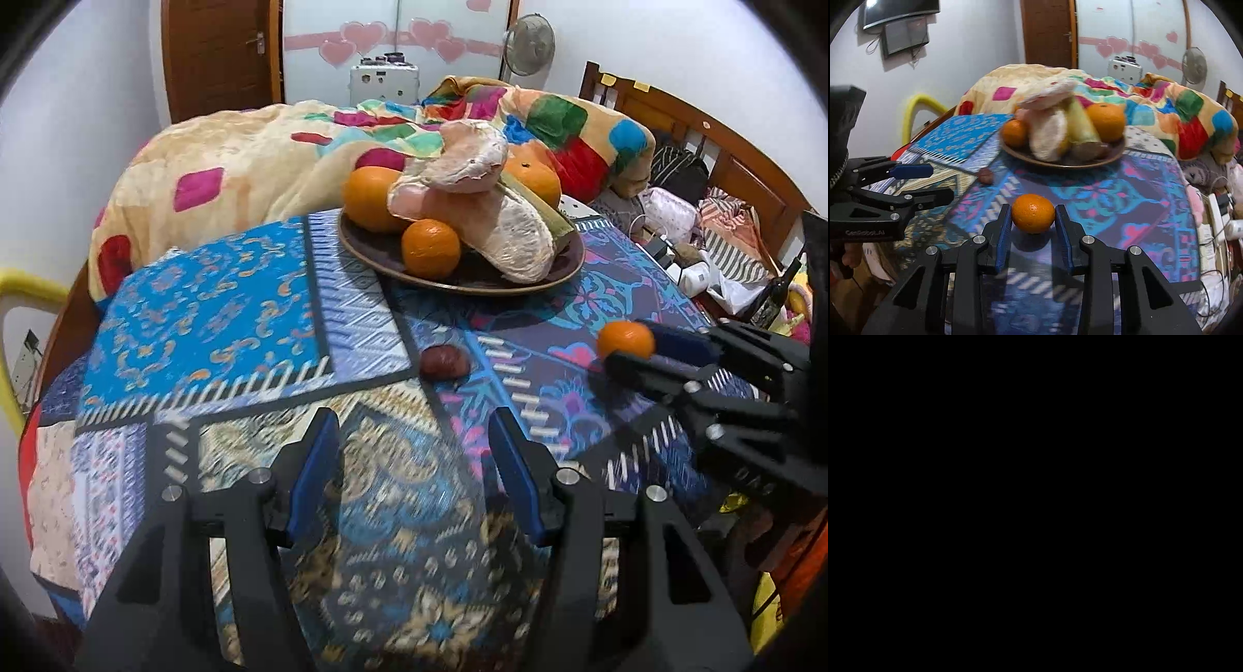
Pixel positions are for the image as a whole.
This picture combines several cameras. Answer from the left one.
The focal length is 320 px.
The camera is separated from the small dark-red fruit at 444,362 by 15.3 cm.
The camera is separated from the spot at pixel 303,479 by 7.6 cm.
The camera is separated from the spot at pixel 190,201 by 37.4 cm.
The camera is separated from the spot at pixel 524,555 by 9.9 cm.
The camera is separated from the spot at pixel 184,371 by 15.3 cm.
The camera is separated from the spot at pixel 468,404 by 15.0 cm.
